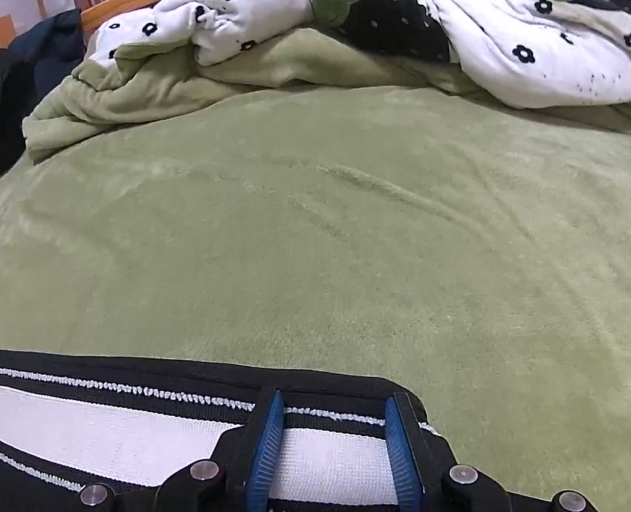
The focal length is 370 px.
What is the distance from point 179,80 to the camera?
48.2 cm

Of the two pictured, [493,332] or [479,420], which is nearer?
[479,420]

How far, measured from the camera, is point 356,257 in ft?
0.717

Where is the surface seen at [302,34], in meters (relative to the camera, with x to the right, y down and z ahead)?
(-0.021, -0.305, 0.442)

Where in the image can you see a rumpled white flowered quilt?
(537, 20)

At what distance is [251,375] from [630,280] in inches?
9.38

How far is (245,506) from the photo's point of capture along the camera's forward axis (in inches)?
2.49

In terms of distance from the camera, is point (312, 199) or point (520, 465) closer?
point (520, 465)

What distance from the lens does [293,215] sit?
0.844 ft

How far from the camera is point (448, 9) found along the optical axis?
0.378 meters

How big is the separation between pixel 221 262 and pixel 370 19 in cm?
37.1

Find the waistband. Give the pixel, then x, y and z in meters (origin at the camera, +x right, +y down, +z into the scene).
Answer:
(98, 436), at (-0.077, 0.059, 0.102)

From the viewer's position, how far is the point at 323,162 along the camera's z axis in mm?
307

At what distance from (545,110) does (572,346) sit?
351mm

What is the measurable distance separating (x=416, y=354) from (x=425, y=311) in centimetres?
2.6

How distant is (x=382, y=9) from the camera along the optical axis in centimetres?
38.9

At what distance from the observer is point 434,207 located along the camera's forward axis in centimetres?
24.6

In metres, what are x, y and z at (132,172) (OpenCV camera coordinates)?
(-0.201, -0.097, 0.370)

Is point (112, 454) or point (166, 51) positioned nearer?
point (112, 454)
